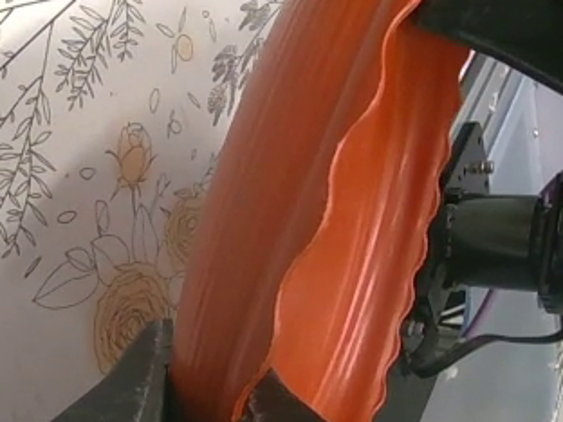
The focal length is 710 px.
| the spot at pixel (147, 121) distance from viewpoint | 233 mm |
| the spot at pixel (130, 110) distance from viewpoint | 225 mm |
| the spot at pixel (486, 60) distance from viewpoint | 576 mm |
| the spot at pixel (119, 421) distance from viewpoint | 89 mm |
